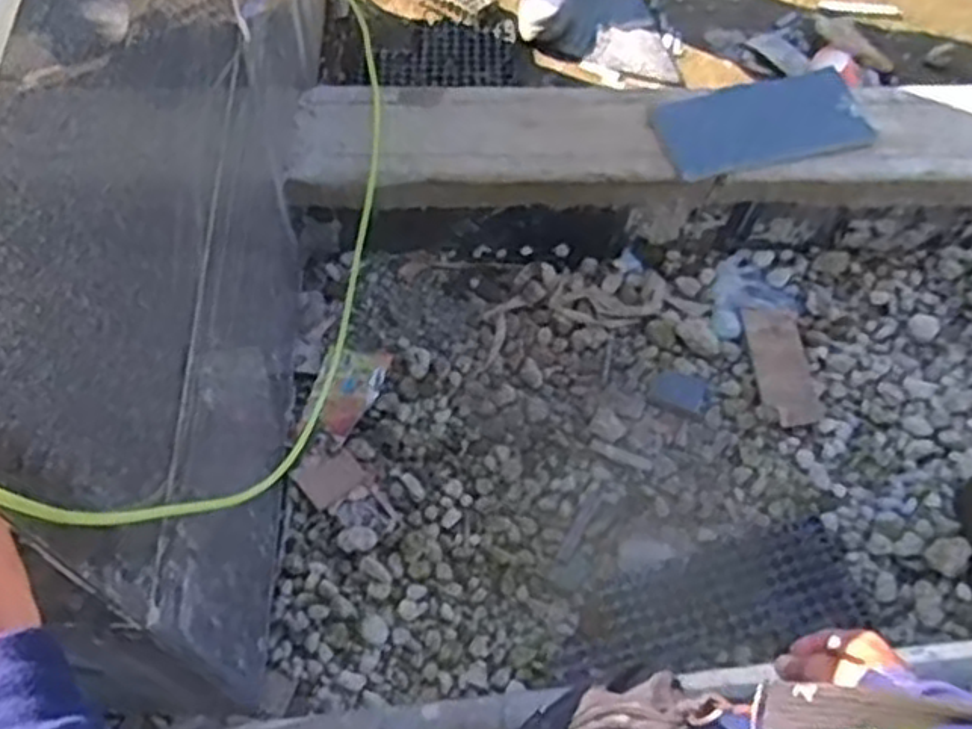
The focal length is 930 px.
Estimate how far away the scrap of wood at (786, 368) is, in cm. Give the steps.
Opposite edges: (762, 308), (796, 427)
Physical size ≈ 21.6 cm
Apparent size = √((796 - 762)² + (427 - 308)²) = 124 px
Distance = focal length × physical size / apparent size = 930 × 21.6 / 124 = 162.0 cm
